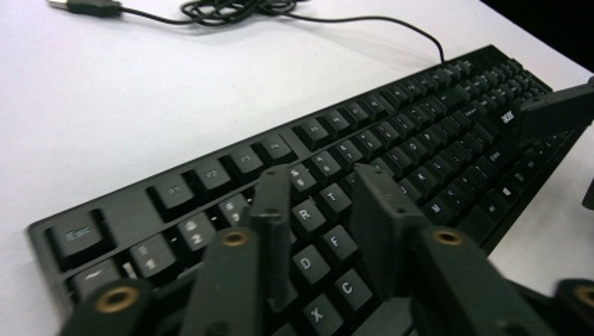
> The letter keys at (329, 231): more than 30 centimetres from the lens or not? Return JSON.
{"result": false}
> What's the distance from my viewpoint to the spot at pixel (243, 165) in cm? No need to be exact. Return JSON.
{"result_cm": 15}
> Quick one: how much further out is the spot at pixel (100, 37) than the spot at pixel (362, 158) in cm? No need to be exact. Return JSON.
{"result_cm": 3}
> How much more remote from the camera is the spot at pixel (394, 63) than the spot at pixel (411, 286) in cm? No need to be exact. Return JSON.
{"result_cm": 22}
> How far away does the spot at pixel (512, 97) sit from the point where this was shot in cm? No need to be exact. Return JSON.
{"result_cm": 28}
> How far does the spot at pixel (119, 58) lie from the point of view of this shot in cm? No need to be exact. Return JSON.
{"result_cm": 20}
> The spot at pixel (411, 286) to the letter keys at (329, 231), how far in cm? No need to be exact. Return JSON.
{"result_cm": 7}
